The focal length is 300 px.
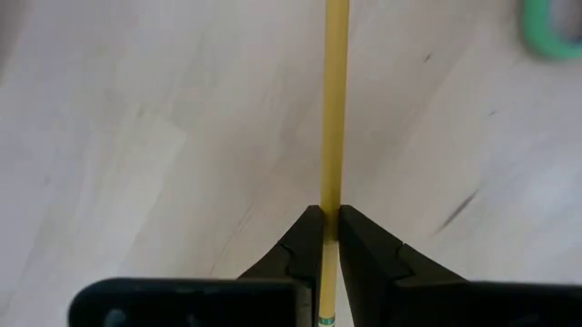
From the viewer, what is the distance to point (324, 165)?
9.6 cm

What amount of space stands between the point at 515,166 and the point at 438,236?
53mm

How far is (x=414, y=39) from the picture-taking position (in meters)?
0.139

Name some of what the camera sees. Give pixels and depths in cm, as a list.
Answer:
- wooden pencil (336, 100): 8.9 cm

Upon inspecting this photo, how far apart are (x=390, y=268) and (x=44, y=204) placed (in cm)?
18.6

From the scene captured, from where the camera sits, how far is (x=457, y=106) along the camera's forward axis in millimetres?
146

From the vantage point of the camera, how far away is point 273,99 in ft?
0.478

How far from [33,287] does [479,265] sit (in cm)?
25.9

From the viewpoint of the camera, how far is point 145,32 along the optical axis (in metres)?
0.139

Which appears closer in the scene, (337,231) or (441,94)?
(337,231)

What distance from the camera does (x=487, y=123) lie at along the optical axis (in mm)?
148

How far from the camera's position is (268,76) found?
143 mm

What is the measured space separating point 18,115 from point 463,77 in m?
0.224

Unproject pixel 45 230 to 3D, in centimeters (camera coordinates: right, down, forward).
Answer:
(-13.9, 3.6, 16.3)

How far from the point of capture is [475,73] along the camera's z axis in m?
0.142

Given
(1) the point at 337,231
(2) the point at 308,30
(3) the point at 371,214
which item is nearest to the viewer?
(1) the point at 337,231

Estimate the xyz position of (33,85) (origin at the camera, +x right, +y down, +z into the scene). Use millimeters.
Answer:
(-130, -40, 145)

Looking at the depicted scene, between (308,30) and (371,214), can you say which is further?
(371,214)
